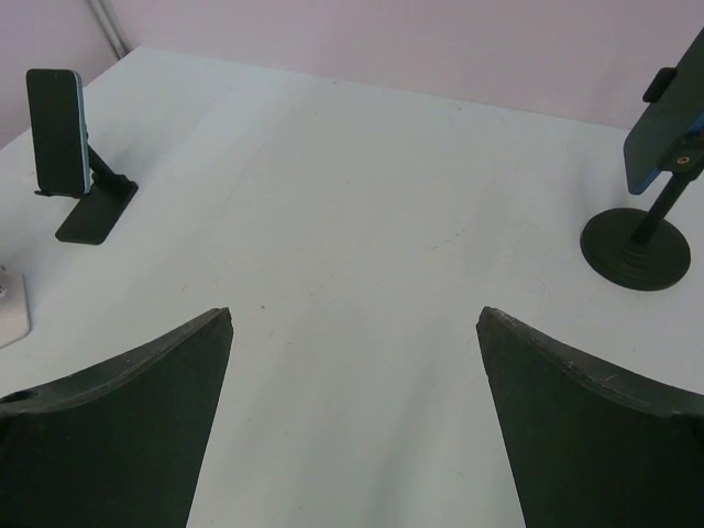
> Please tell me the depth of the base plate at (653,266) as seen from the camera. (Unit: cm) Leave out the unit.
45.6
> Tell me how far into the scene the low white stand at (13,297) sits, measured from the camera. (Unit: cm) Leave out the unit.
52.0
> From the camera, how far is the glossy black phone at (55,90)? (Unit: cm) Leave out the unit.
49.9
